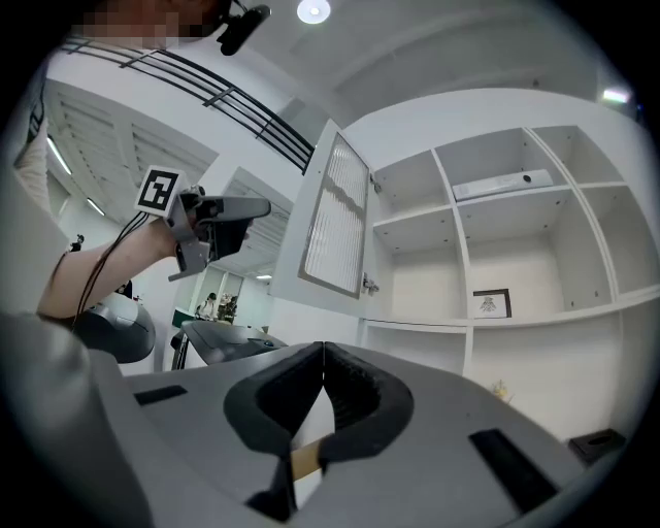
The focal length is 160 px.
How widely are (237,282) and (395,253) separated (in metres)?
6.434

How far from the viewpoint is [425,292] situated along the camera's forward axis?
21.10 inches

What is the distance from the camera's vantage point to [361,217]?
0.483m

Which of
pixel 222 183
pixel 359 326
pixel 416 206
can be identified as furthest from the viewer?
pixel 222 183

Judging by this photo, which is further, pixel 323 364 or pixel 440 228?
pixel 440 228

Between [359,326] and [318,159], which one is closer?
[318,159]

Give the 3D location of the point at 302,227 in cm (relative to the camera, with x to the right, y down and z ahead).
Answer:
(-5.3, -7.6, 30.7)

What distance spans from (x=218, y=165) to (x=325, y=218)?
1.383m

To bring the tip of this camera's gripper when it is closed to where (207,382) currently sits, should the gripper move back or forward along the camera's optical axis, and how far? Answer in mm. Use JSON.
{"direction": "back", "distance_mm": 60}

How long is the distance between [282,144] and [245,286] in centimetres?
520.4

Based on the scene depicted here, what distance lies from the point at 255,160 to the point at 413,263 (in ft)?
5.396

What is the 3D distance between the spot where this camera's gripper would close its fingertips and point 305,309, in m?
0.942

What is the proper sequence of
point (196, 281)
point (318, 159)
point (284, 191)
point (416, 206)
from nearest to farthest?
point (318, 159), point (416, 206), point (284, 191), point (196, 281)

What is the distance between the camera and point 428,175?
570 mm

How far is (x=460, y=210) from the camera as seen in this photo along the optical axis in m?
0.355

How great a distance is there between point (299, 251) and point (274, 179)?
151.8 cm

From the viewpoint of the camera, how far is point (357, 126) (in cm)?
158.6

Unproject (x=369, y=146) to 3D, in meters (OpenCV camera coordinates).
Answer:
(0.368, -1.062, 1.178)

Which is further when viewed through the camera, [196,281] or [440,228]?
[196,281]

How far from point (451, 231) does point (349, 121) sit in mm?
3416

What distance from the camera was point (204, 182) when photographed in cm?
97.0

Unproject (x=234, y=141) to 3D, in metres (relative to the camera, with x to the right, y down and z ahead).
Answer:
(-0.905, -1.189, 1.129)

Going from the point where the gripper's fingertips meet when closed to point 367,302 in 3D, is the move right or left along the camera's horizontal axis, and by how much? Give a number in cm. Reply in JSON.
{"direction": "right", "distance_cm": 12.2}

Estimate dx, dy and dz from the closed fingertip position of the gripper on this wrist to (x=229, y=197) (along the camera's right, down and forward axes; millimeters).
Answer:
(-129, -146, 76)

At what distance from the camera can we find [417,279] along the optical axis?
22.57 inches

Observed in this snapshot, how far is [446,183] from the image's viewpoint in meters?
0.382

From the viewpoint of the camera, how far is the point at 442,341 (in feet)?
1.430
